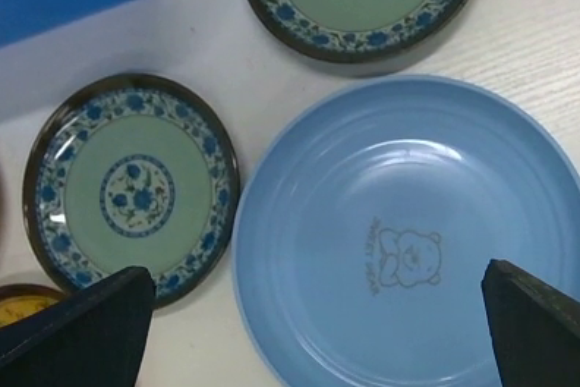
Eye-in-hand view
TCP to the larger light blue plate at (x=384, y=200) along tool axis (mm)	147
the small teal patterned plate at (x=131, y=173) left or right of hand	left
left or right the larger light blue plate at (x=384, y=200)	right
